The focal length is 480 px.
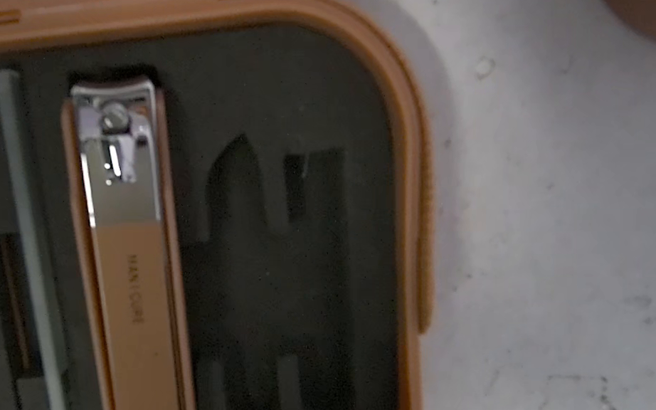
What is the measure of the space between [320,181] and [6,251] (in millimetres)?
68

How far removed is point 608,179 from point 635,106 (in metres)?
0.015

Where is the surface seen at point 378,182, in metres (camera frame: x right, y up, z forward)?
(0.009, 0.004, 0.100)

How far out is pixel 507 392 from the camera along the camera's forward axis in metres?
0.127

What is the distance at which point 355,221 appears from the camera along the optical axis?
0.100 m

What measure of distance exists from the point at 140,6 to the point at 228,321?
0.061 m

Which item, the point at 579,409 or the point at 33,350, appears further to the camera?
the point at 579,409

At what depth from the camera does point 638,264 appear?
0.422 feet

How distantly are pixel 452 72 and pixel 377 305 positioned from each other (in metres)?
0.050

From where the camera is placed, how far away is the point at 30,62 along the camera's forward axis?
8.6 cm

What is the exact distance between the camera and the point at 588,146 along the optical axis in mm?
123

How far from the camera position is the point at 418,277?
10.5 cm

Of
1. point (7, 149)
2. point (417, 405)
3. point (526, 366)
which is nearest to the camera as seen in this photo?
point (7, 149)

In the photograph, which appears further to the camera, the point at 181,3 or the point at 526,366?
the point at 526,366

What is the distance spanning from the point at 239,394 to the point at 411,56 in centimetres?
7.9

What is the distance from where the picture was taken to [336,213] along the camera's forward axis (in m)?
0.101

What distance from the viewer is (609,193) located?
0.125m

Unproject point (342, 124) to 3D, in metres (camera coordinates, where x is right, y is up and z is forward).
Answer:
(0.002, 0.014, 0.098)

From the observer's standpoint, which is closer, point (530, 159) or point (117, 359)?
point (117, 359)

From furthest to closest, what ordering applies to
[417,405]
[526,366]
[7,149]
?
[526,366]
[417,405]
[7,149]

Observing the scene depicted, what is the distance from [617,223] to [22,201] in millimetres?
132

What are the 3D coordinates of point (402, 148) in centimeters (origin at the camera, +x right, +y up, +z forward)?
(1.3, 1.0, 9.9)

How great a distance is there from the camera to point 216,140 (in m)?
0.094
